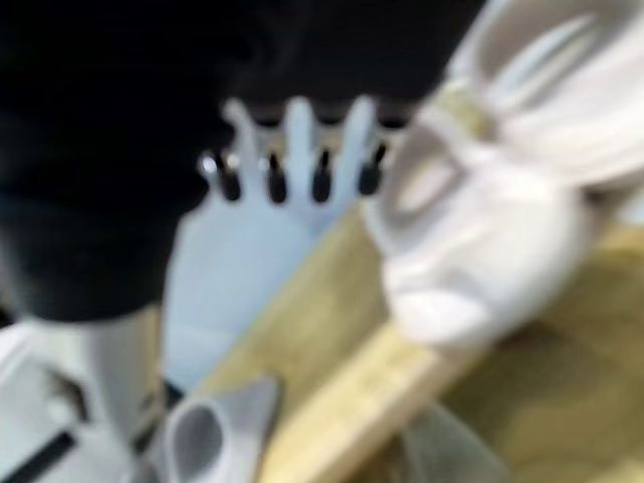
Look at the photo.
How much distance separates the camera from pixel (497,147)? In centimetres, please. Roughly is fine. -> approx. 13 centimetres
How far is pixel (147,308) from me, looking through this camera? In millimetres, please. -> approx. 79 millimetres
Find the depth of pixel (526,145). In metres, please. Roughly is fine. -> approx. 0.12 metres
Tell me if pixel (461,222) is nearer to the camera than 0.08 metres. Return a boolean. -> false
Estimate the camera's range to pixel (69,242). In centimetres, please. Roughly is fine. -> approx. 6 centimetres
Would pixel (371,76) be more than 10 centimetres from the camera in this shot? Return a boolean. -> false
